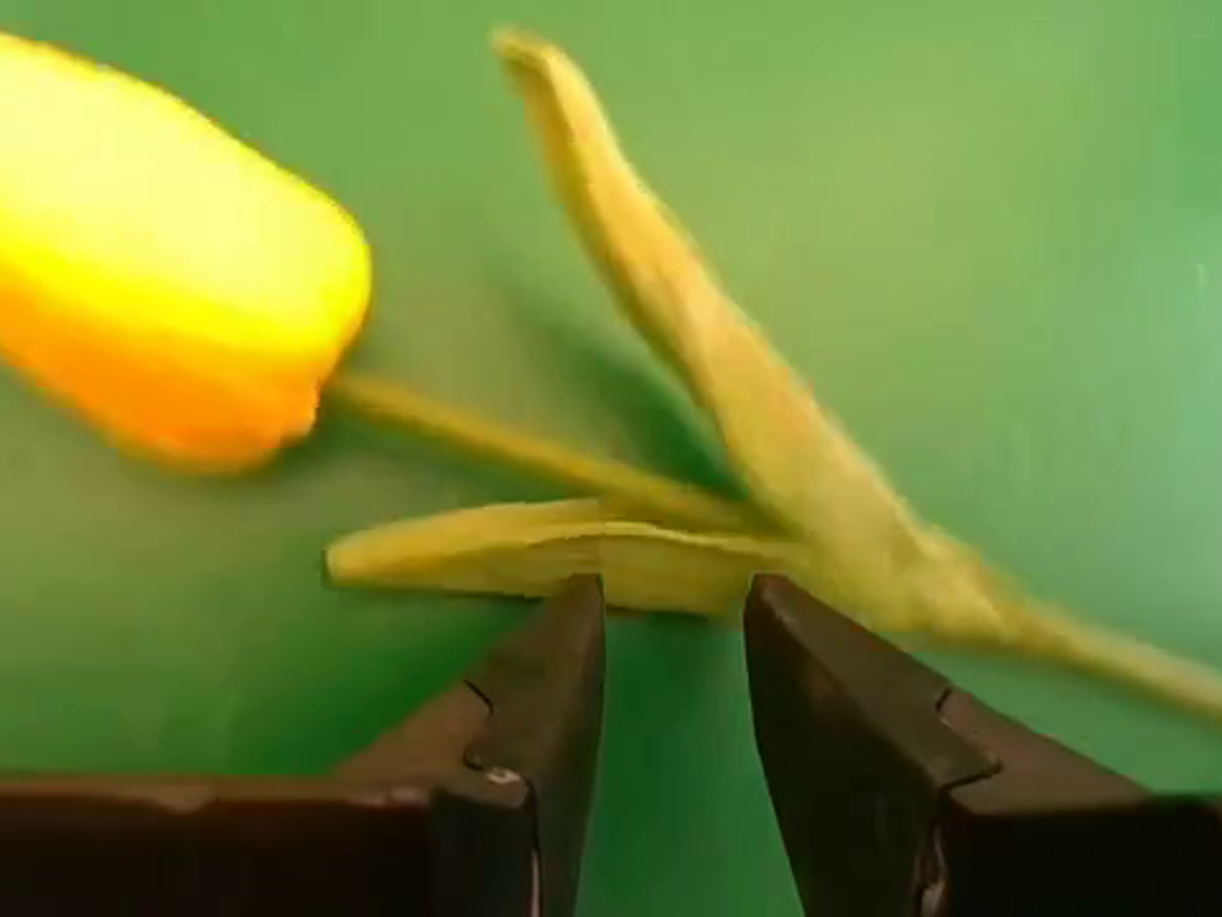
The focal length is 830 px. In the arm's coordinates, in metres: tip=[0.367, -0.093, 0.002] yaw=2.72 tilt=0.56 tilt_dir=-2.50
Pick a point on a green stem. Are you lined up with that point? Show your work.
Green stem: pixel (642, 492)
Going straight down, the gripper lands at: (645, 609)
Gap right in the image ~ 0.000 m
Gap up in the image ~ 0.015 m
Image right, in the arm's axes = (cos(yaw), sin(yaw)) = (cos(2.72), sin(2.72)) = (-0.912, 0.409)
Image up, in the arm's axes = (-sin(yaw), cos(yaw)) = (-0.409, -0.912)
Move = gap right * image right + gap up * image up = 0.000 * (-0.912, 0.409) + 0.015 * (-0.409, -0.912) = (-0.006, -0.014) m
New position = tip + move = (0.367, -0.093) + (-0.006, -0.014) = (0.361, -0.107) m
Distance to move = sqrt((-0.006)**2 + (-0.014)**2) = 0.015 m
Lined up (within 0.02 m)? 0.015 < 0.02, so yes
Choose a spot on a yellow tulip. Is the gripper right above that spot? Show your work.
Yellow tulip: pixel (154, 271)
Going straight down, the gripper lands at: (645, 609)
Gap right in the image ~ -0.058 m
Gap up in the image ~ 0.031 m
Image right, in the arm's axes = (cos(yaw), sin(yaw)) = (cos(2.72), sin(2.72)) = (-0.912, 0.409)
Image up, in the arm's axes = (-sin(yaw), cos(yaw)) = (-0.409, -0.912)
Move = gap right * image right + gap up * image up = -0.058 * (-0.912, 0.409) + 0.031 * (-0.409, -0.912) = (0.040, -0.052) m
New position = tip + move = (0.367, -0.093) + (0.040, -0.052) = (0.407, -0.145) m
Distance to move = sqrt(0.040**2 + (-0.052)**2) = 0.066 m
Lined up (within 0.02 m)? 0.066 >= 0.02, so no
